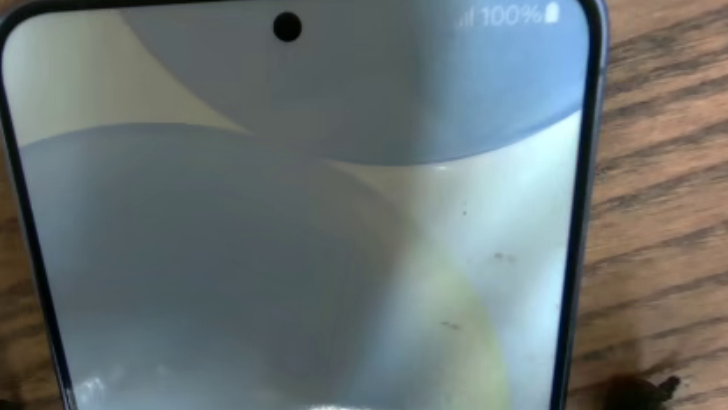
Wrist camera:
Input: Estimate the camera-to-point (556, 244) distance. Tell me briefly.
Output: I'd estimate 79 mm.
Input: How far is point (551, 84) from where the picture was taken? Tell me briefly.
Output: Looks like 73 mm.
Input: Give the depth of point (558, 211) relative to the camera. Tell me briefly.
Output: Roughly 78 mm.
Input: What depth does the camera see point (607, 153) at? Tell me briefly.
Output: 86 mm.
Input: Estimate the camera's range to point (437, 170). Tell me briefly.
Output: It's 75 mm away.
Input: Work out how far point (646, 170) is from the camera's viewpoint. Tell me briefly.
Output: Roughly 87 mm from the viewpoint.
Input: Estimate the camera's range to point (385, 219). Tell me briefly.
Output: 77 mm, roughly.
